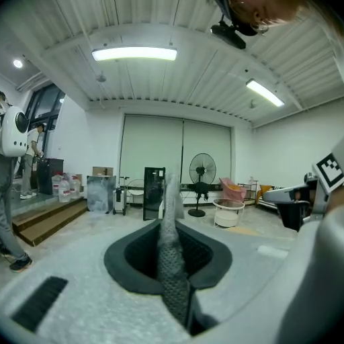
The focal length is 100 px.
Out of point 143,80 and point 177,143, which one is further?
point 177,143

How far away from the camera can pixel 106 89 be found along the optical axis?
1.78 metres

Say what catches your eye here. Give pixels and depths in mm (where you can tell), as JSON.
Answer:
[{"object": "backpack", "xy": [15, 133]}, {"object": "bag", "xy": [169, 248]}, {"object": "black panel", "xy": [153, 194], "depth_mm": 1847}, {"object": "fan", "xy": [202, 168], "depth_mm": 2329}]

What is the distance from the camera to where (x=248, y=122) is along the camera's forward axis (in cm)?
307.6

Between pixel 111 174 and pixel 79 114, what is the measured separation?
216.7 centimetres

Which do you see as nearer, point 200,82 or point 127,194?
point 200,82

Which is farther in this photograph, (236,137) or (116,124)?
(236,137)

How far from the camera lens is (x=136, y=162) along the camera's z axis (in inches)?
105.66

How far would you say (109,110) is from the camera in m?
2.28

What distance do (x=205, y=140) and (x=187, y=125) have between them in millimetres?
729

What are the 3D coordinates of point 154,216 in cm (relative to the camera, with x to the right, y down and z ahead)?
(-33.9, 86.2, 186.7)

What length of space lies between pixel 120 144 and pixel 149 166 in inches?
40.25

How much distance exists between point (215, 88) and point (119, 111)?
8.347 ft

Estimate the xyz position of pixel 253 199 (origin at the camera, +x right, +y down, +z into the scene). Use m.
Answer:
(2.783, 0.936, 2.921)

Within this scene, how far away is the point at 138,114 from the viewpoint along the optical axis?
263.4 centimetres

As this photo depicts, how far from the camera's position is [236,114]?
2.77m

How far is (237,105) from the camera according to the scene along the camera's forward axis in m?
2.34

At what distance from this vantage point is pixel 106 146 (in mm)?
2318
